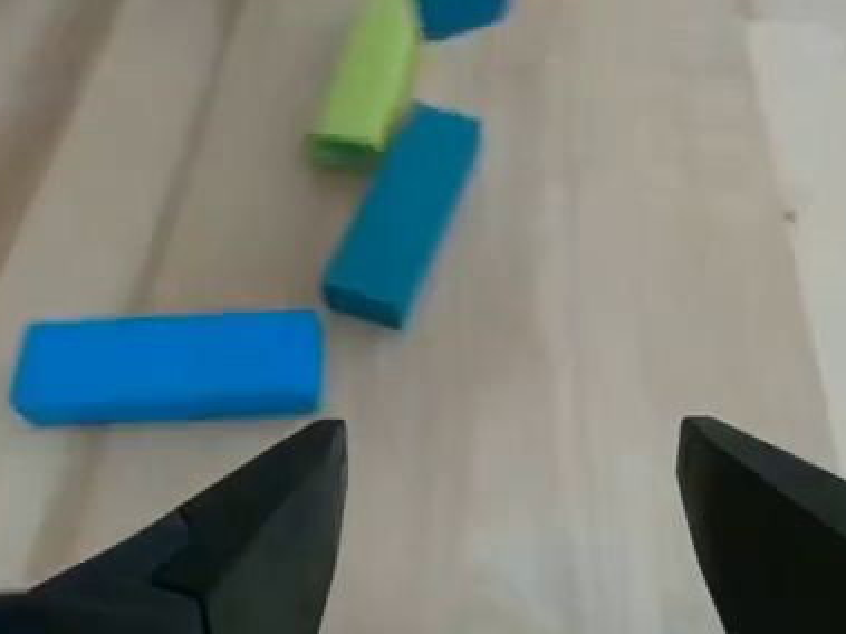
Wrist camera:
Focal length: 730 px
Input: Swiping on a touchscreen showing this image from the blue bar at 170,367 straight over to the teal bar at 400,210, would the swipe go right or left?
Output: right
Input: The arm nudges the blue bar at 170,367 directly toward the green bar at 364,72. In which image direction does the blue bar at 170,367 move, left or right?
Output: right
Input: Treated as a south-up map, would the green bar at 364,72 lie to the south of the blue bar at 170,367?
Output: yes
